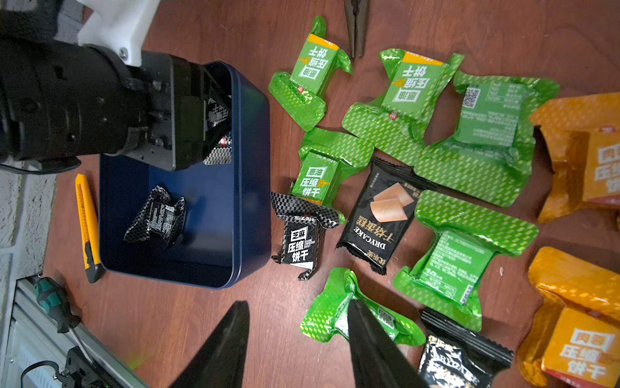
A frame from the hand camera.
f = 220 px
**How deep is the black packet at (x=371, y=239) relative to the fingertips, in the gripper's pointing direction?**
Something like 80 mm.

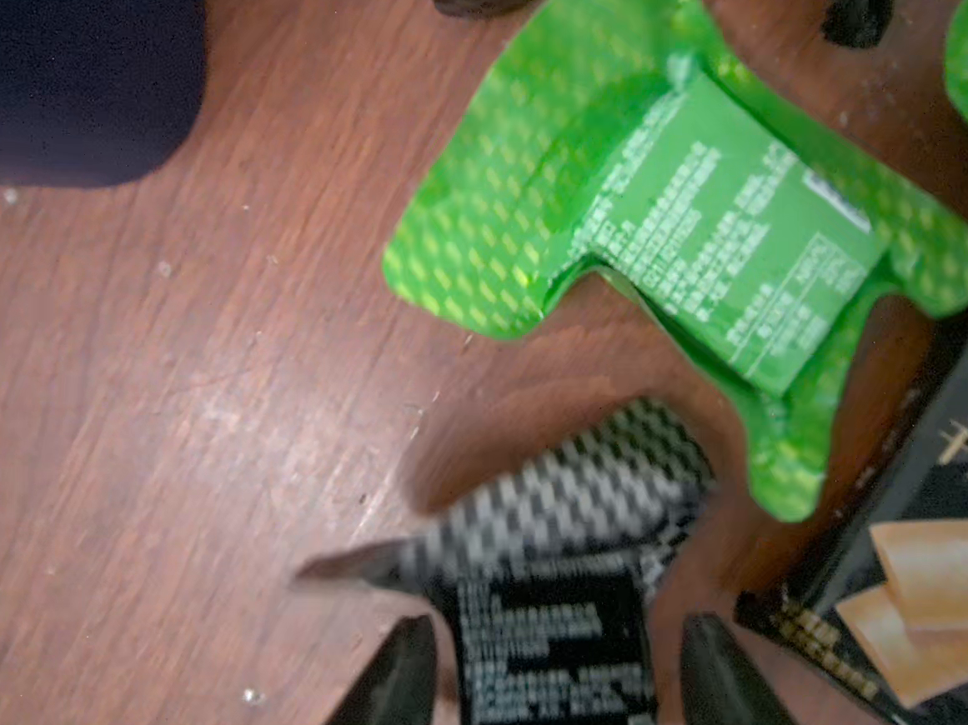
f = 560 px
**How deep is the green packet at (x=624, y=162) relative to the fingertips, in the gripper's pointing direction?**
Something like 26 mm.

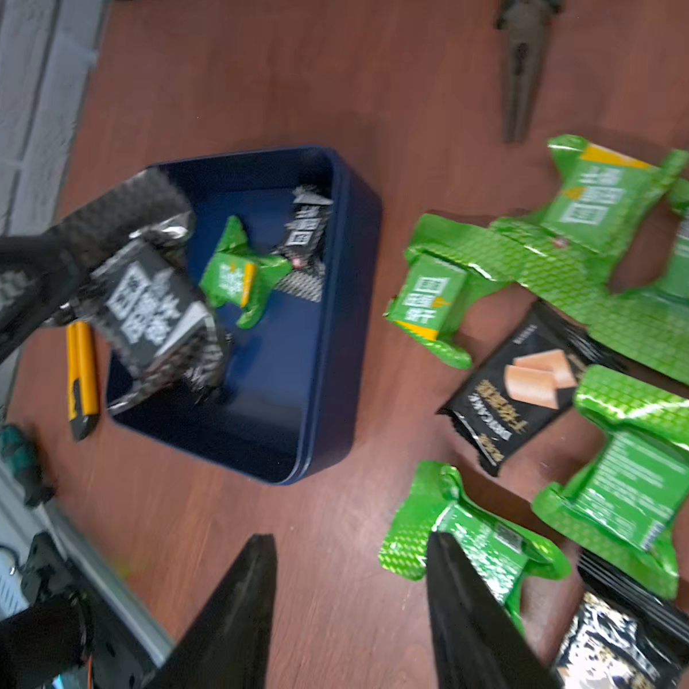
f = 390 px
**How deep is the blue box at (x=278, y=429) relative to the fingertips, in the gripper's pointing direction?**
Something like 162 mm.

